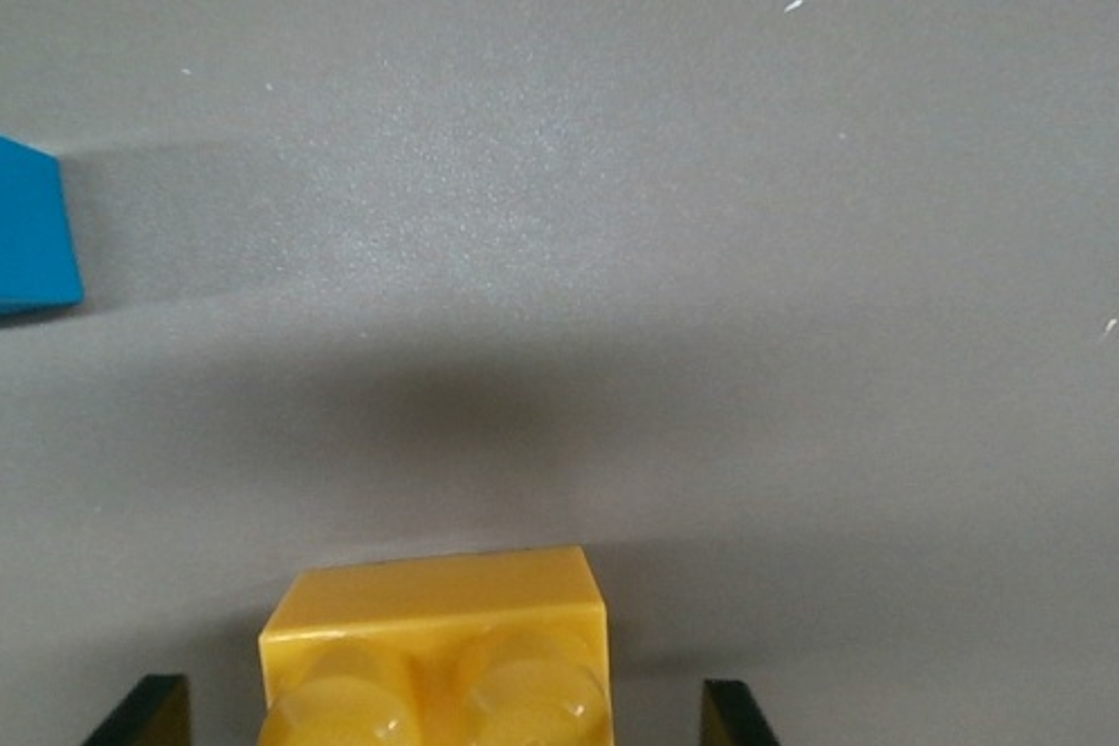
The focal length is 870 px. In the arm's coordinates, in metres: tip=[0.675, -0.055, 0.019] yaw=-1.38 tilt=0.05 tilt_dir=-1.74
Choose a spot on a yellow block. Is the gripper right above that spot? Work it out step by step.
Yellow block: pixel (423, 668)
Going straight down, the gripper lands at: (448, 698)
Error right in the image ≈ -0.004 m
Error up in the image ≈ 0.010 m
Image right, in the arm's axes = (cos(yaw), sin(yaw)) = (cos(-1.38), sin(-1.38)) = (0.190, -0.982)
Image up, in the arm's axes = (-sin(yaw), cos(yaw)) = (0.982, 0.190)
Move = error right × image right + error up × image up = -0.004 × (0.190, -0.982) + 0.010 × (0.982, 0.190) = (0.009, 0.006) m
Goal = tip + move = (0.675, -0.055) + (0.009, 0.006) = (0.684, -0.049) m
Distance to move = √(0.009² + 0.006²) = 0.011 m
Lined up (within 0.02 m)? 0.011 < 0.02, so yes
